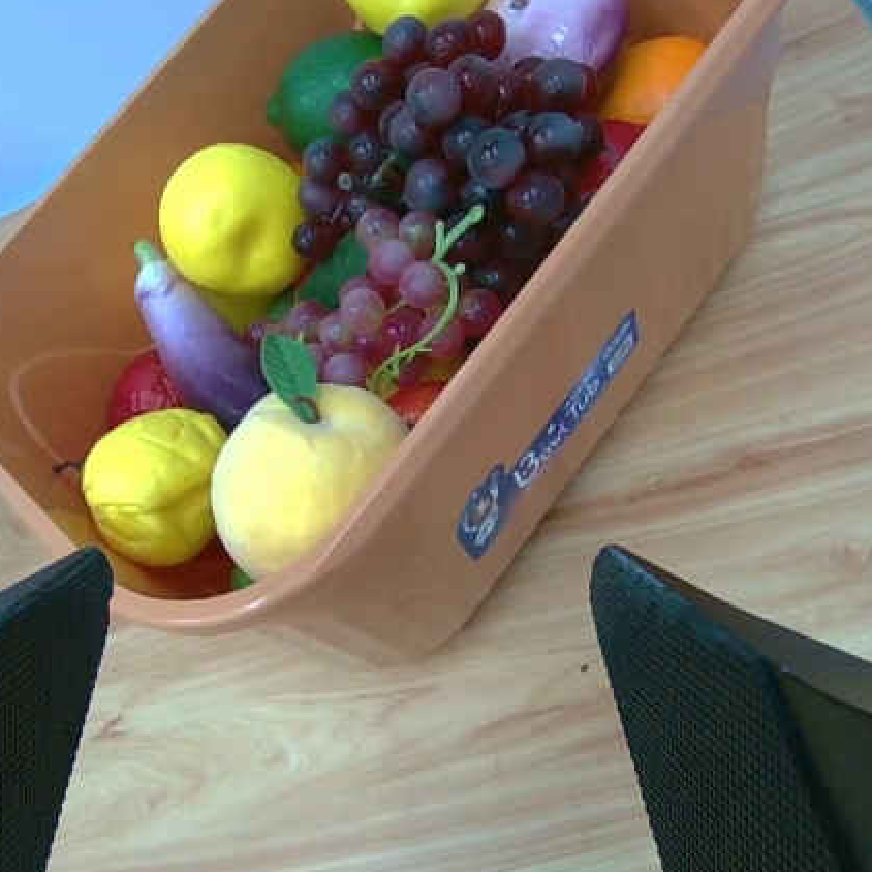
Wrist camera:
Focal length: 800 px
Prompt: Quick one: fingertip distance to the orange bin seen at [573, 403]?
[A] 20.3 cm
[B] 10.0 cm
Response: A

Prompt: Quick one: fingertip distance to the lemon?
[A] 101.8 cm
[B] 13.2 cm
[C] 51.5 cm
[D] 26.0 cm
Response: D

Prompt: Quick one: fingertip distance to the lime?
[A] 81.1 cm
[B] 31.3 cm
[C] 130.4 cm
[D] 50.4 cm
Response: B

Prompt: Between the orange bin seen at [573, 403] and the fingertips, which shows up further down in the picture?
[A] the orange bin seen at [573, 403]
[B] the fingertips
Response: B

